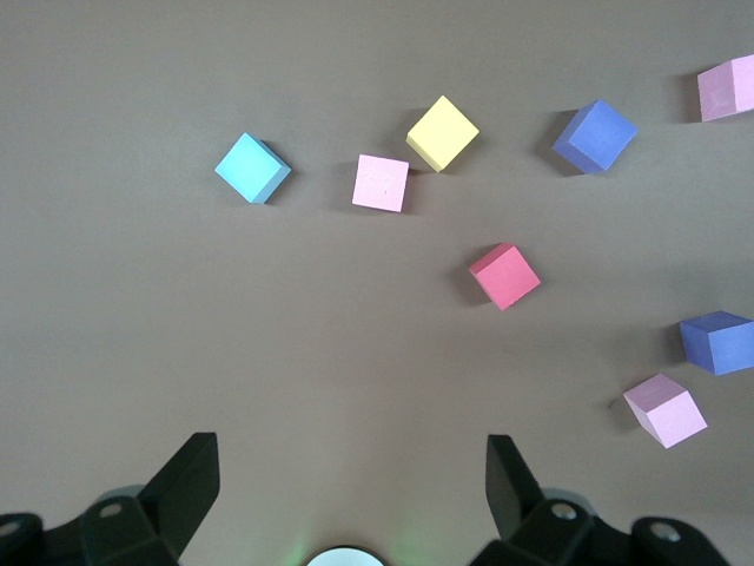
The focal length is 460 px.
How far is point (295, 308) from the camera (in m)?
0.648
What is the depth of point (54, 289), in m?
0.651
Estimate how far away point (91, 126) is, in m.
0.609
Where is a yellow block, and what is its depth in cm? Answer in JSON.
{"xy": [443, 130], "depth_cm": 54.0}
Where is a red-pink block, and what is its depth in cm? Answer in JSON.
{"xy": [503, 274], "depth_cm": 57.1}
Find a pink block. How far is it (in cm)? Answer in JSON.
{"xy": [663, 407], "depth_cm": 59.3}
